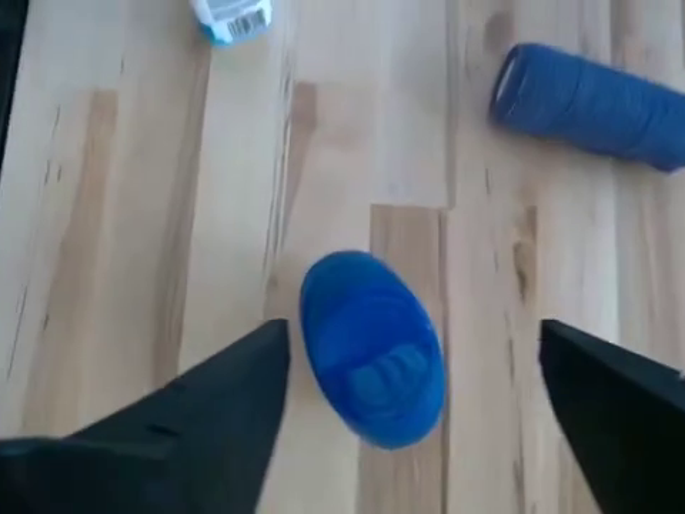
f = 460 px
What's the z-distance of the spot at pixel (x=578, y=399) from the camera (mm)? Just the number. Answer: 85
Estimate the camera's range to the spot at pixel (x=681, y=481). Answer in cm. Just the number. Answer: 6.0
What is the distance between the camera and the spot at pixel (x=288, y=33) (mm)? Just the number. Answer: 251
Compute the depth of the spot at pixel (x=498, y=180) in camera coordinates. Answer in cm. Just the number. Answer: 24.2
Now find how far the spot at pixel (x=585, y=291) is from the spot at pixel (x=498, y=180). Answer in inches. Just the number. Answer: 2.9
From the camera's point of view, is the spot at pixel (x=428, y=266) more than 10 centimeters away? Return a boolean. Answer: True
